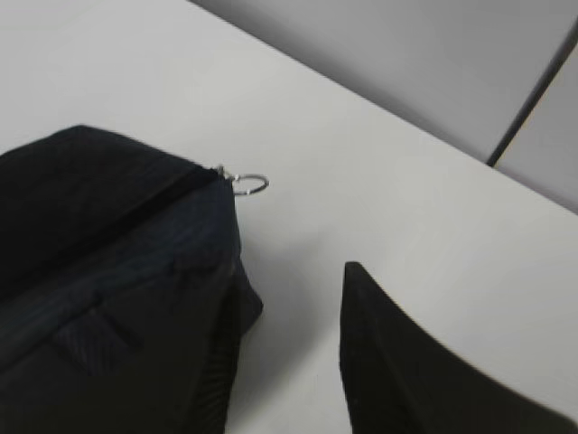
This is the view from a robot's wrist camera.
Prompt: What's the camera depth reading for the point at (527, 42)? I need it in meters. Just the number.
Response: 0.294

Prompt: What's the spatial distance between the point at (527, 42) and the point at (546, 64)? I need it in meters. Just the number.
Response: 0.020

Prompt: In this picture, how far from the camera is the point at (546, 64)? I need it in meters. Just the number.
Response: 0.296

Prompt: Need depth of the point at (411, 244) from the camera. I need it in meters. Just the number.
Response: 0.343

